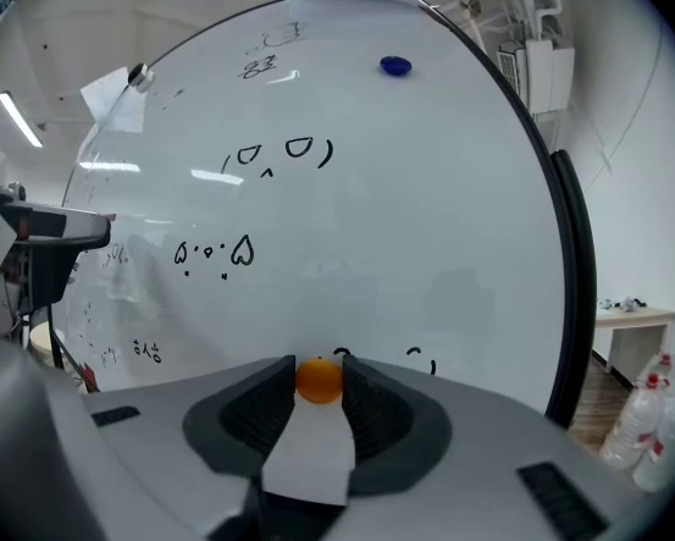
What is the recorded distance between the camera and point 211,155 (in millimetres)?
126

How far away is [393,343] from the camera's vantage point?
10.2 cm

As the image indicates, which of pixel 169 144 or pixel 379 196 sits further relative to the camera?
pixel 169 144

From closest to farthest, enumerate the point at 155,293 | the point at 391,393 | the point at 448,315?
the point at 391,393 → the point at 448,315 → the point at 155,293

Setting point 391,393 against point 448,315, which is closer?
point 391,393

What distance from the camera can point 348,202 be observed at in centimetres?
11.1

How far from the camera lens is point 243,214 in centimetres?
11.7

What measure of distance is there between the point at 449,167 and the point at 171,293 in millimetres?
234

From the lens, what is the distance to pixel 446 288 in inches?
4.02

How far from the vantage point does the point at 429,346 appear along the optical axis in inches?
3.94

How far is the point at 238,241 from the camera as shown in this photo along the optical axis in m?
0.116

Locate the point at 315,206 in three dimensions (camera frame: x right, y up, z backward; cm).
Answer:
(-1.4, 4.1, -11.3)

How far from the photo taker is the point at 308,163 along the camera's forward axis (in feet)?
0.380

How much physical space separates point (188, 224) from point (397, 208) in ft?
0.527

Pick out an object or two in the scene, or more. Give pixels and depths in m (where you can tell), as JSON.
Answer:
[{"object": "small orange magnet", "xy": [320, 382], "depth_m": 0.104}, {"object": "blue magnet", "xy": [394, 67]}]

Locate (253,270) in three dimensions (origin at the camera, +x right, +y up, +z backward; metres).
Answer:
(-0.055, 0.000, -0.113)

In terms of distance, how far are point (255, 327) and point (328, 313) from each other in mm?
49

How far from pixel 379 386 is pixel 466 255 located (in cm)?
9.0
